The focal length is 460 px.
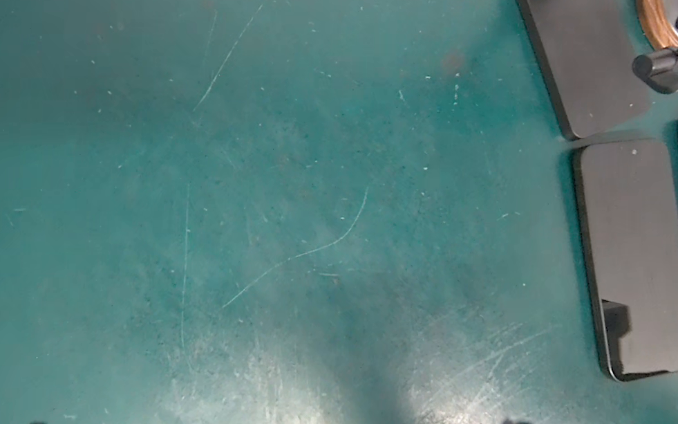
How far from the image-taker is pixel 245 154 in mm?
263

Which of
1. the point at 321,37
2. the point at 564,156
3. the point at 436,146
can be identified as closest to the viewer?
the point at 321,37

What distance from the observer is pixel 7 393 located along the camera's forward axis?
217 mm

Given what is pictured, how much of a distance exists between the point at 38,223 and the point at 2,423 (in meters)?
0.10

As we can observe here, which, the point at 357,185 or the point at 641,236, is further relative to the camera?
the point at 641,236

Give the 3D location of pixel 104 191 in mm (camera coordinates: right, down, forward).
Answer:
(-127, -11, 237)

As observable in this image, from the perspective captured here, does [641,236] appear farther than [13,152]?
Yes

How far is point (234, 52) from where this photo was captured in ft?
0.86

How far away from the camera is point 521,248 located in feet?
1.05

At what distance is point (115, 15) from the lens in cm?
24.3

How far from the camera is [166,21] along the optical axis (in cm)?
25.2

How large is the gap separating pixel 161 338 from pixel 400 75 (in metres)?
0.20

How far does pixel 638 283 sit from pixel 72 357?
0.35 metres

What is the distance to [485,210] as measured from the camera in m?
0.31

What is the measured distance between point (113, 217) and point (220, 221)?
0.06 metres

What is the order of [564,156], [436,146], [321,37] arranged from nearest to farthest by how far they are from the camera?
[321,37] < [436,146] < [564,156]

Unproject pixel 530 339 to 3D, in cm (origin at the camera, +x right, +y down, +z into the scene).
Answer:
(11.9, 7.5, 31.7)

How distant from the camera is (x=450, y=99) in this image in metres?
0.31

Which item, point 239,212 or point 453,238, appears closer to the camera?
point 239,212

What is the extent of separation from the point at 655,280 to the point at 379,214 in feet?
0.65

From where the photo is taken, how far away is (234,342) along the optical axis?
0.839 feet

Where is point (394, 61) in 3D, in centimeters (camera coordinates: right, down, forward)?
(3.4, -8.9, 29.6)

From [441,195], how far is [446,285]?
0.170ft
